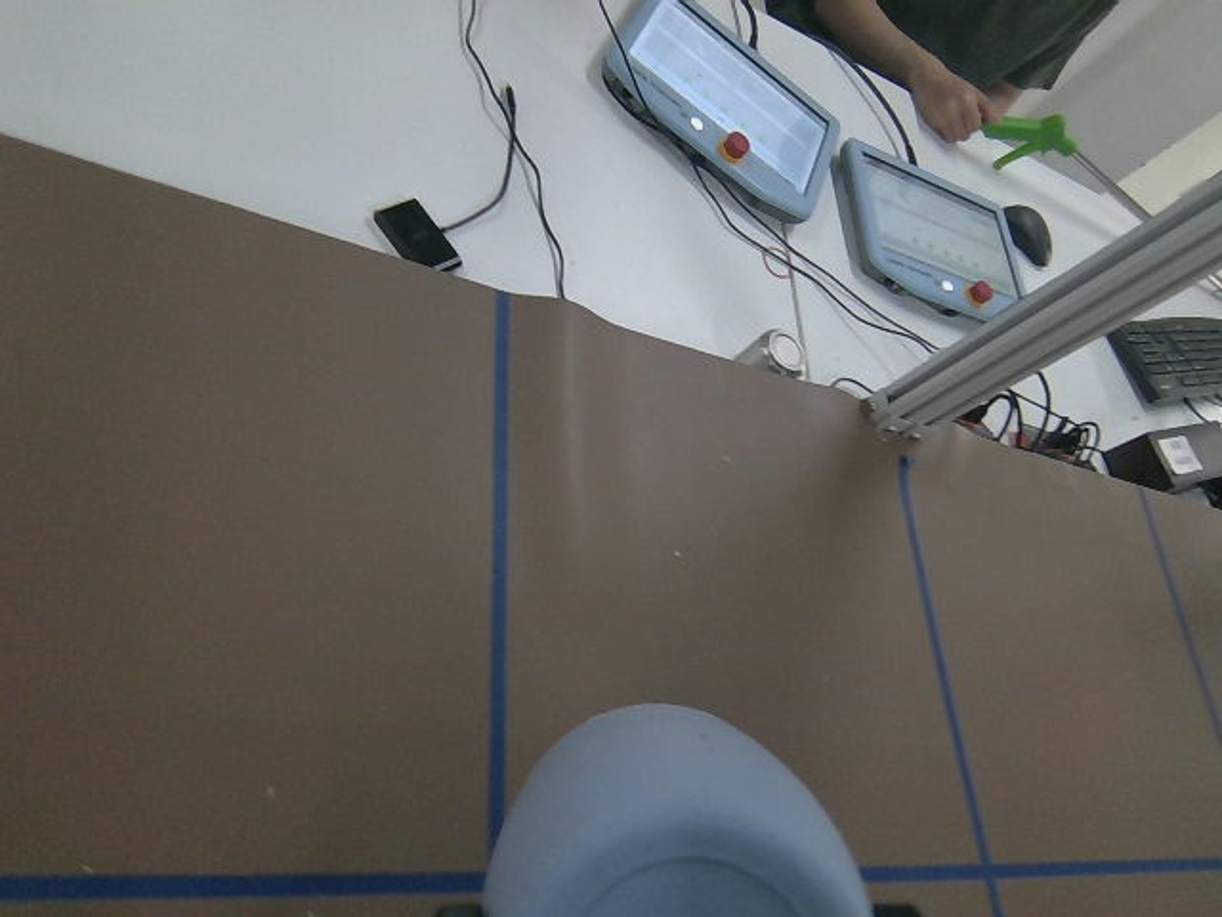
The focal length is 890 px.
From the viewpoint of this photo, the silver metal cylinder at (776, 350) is 82.7 cm away.
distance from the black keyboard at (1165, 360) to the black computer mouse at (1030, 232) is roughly 26.6 cm
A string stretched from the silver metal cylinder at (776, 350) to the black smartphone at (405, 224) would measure 35.0 cm.
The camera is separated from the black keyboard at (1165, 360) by 127.0 cm.
